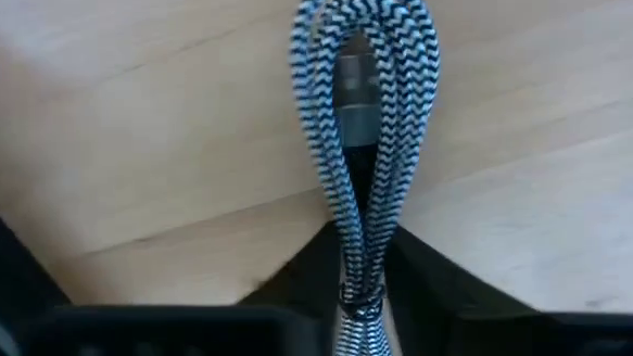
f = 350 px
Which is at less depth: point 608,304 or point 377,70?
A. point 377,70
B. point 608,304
A
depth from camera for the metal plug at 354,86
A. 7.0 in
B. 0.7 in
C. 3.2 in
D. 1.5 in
C
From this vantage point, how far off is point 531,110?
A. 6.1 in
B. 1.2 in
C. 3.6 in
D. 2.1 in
C
